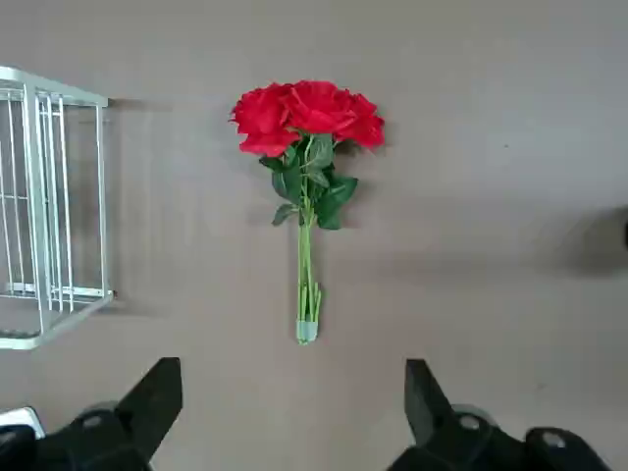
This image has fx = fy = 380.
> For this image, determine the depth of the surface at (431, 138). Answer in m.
Roughly 0.557m.
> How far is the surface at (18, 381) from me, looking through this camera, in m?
The camera is 0.652m from the surface at (18, 381).
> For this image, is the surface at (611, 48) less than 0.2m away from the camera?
no
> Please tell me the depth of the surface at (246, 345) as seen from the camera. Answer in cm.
About 62.6cm.
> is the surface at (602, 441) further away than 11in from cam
yes
